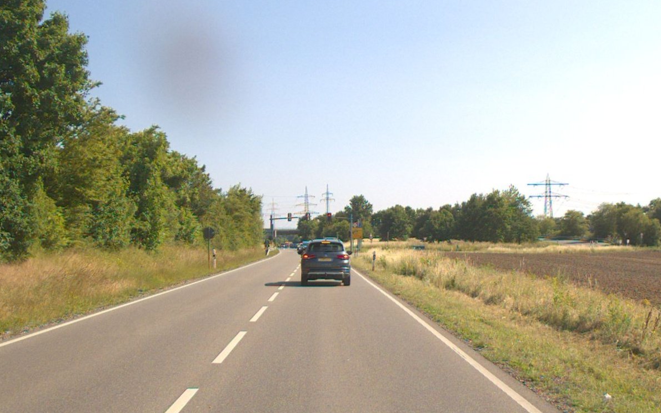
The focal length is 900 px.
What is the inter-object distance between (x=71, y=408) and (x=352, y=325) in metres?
8.78

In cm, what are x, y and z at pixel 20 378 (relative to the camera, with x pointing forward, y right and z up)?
(984, -340, -180)

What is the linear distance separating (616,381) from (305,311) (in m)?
10.2

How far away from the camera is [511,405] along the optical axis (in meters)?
8.46

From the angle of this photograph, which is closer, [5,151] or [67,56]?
[5,151]

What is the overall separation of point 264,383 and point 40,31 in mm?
18532

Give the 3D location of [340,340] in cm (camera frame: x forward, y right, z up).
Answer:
(1391, 15, -199)

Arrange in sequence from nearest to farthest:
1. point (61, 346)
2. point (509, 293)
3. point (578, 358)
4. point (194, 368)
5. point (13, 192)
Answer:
point (194, 368) → point (578, 358) → point (61, 346) → point (509, 293) → point (13, 192)

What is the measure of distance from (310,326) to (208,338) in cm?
262

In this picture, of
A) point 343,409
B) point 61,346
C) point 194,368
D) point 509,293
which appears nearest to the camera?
point 343,409

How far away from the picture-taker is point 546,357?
39.9 feet

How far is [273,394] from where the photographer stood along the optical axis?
356 inches

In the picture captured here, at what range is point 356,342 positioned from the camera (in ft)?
45.9

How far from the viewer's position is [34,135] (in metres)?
25.7

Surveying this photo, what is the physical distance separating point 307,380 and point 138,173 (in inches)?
1567

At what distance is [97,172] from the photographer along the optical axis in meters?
35.0

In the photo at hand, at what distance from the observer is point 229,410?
8081 mm

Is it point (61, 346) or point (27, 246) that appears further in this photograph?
point (27, 246)

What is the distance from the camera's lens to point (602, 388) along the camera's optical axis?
31.8 ft

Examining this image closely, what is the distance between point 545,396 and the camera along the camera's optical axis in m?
9.02

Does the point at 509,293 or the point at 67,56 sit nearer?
the point at 509,293

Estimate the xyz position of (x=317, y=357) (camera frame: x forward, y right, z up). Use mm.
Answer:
(11818, -172, -1907)

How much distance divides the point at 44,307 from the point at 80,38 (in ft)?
31.0
